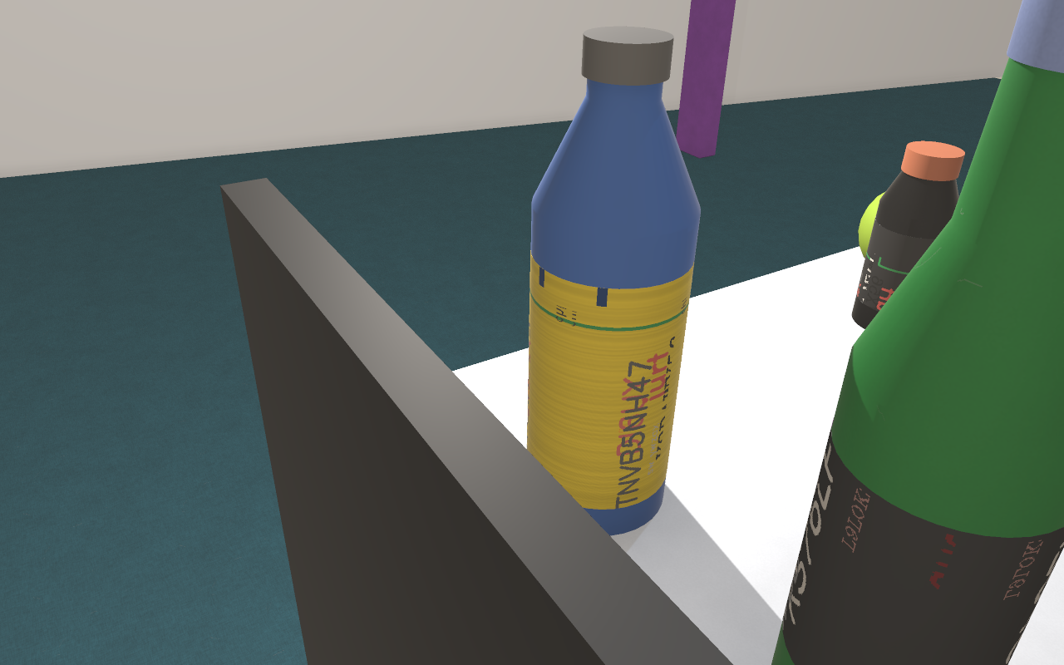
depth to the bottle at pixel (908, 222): 0.46 metres
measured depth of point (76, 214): 2.91 metres
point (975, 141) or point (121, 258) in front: point (121, 258)
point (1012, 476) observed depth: 0.18 metres
